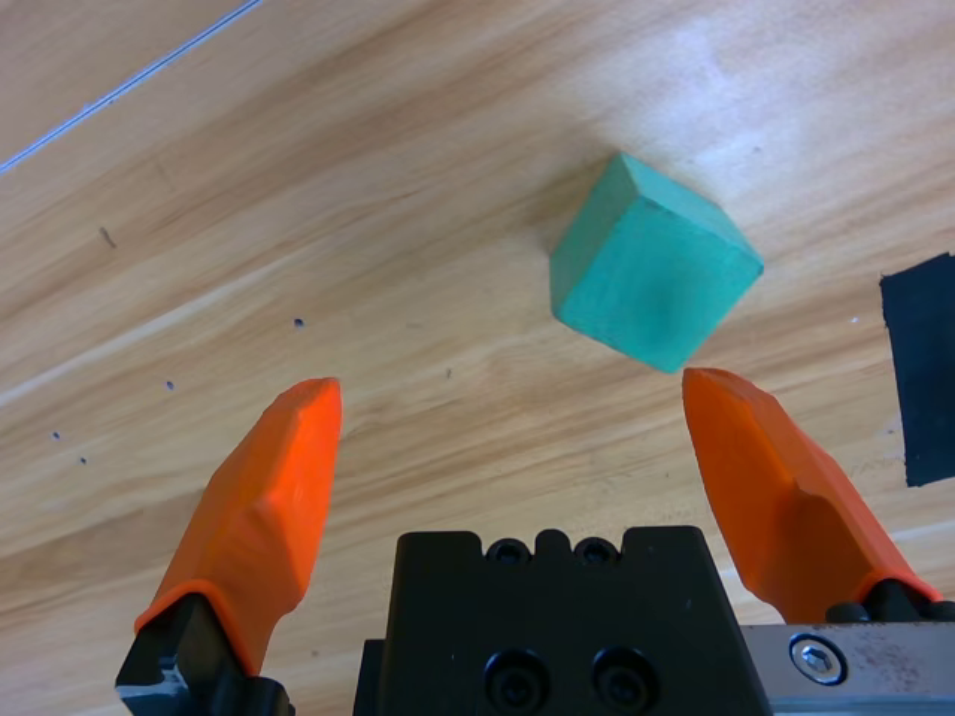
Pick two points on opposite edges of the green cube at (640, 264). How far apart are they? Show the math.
Actual size ≈ 5.2 cm
Endpoints: (573, 222), (724, 316)
Size in pixels = √((724 - 573)² + (316 - 222)²) = 178 px
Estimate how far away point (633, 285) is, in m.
0.15
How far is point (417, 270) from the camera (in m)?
0.20
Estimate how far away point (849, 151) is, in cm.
16.9
